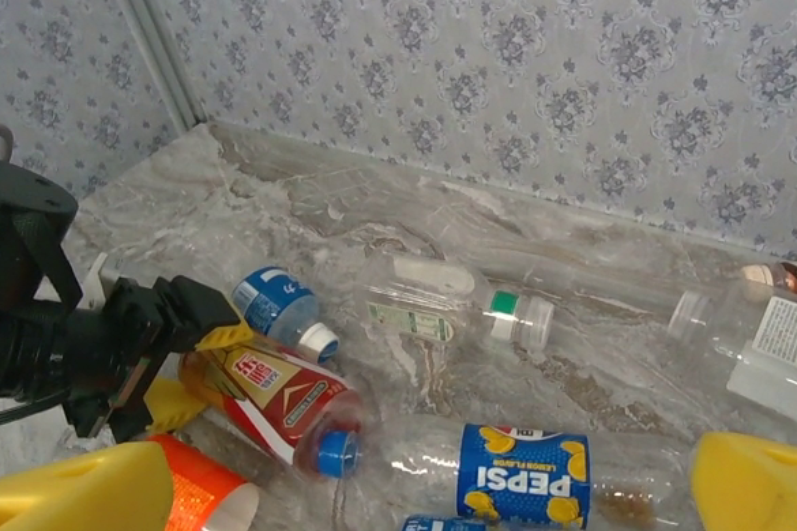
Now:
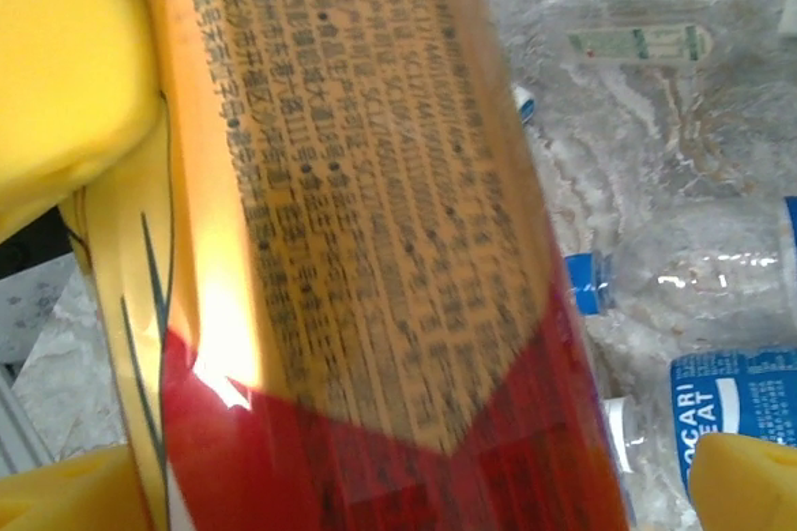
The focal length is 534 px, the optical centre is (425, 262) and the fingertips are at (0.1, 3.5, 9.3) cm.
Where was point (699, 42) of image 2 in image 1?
[446, 330]
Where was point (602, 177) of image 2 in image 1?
[375, 406]
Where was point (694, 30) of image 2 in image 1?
[443, 321]
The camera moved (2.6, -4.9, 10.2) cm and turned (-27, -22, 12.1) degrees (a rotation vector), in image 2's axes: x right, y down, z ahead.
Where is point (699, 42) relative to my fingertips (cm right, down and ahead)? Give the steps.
Match in image 1: (446, 330)
Lens distortion: small, but the point shifts too little to triangulate reliably
Depth by eye ≈ 26.7 cm
Right of the camera ≈ 13.9 cm
Down from the camera ≈ -11.1 cm
Offset = (right, down, depth) − fingertips = (13.9, -11.1, 26.7) − (0.1, 3.5, 9.3) = (13.8, -14.6, 17.4) cm
Would closing now pinch that exact spot? no
